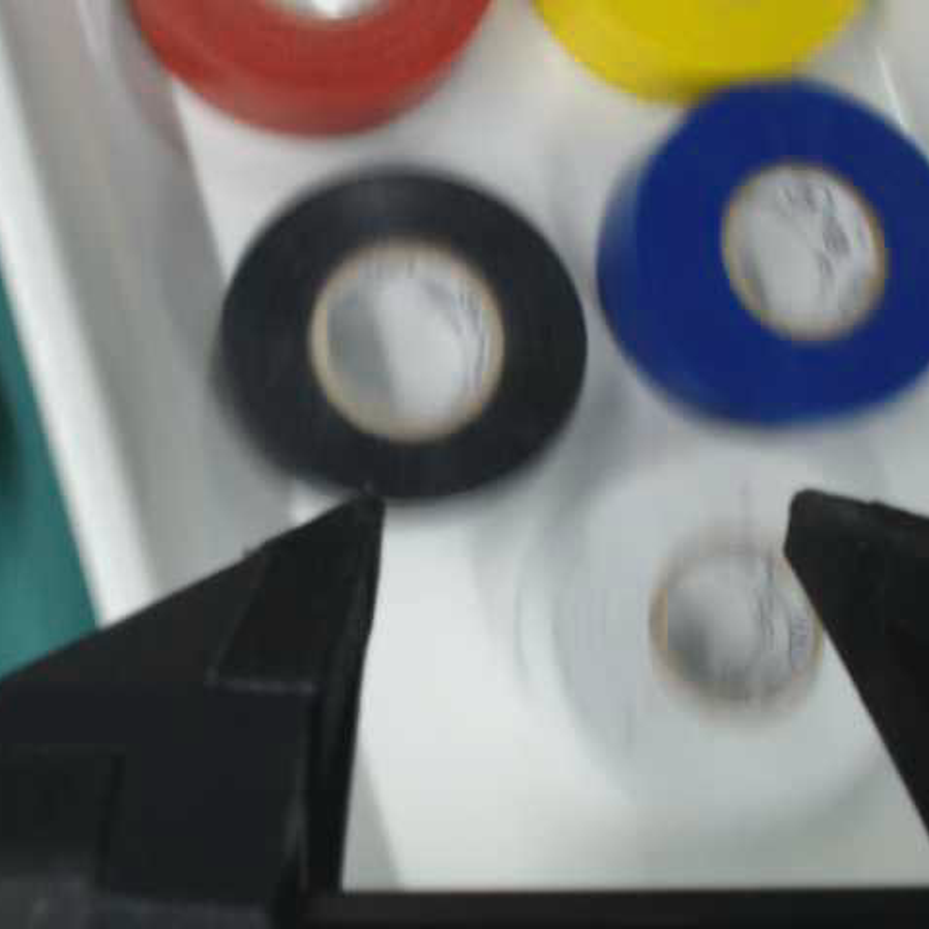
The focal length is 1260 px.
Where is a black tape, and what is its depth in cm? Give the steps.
Location: (355, 213)
Endpoints: (223, 334), (583, 334)
Span in pixels = 583 - 223 = 360 px
Real span ~ 6.8 cm
Distance = focal length * real span / span in pixels = 1260 * 6.8 / 360 = 23.8 cm
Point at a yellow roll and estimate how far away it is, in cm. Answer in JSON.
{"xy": [670, 49], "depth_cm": 25.3}
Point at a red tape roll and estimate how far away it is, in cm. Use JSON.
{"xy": [291, 72], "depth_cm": 23.9}
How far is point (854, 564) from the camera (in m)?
0.149
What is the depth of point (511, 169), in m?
0.264
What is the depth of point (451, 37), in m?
0.244
